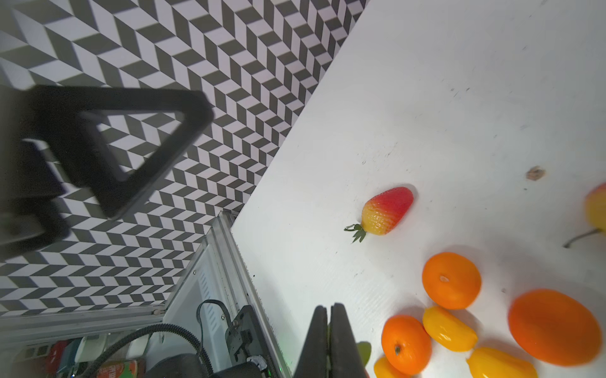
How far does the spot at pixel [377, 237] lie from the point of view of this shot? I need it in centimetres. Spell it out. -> twenty-three centimetres
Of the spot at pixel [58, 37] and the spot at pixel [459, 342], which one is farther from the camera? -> the spot at pixel [58, 37]
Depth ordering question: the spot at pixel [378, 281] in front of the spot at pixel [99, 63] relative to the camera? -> yes
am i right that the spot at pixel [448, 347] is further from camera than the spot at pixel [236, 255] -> no
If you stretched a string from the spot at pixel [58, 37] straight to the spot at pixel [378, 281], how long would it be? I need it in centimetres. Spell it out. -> forty-five centimetres
